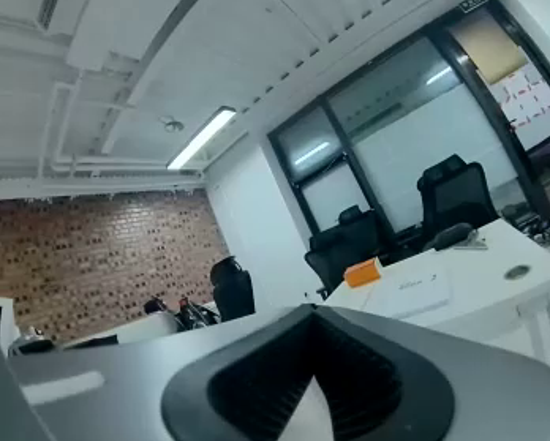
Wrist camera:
What distance is the surface at <361, 242> from the camera at? 8.0 ft
How far back from the lens is the surface at <373, 111>? 8.1 ft
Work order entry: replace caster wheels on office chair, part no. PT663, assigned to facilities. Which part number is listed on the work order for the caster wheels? PT663
Of the surface at <459, 64> and the surface at <141, 304>, which has the smaller depth? the surface at <459, 64>
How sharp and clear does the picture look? The picture is somewhat soft and grainy, with a tilted view, but the main objects are still recognizable.
For this photo, is the surface at <350, 131> or the point at <419, 291> closer to the camera? the point at <419, 291>
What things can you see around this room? There are black office chairs, white desks, an orange object, a brick wall, glass panels and a ceiling light.
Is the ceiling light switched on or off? The long ceiling light is switched on.
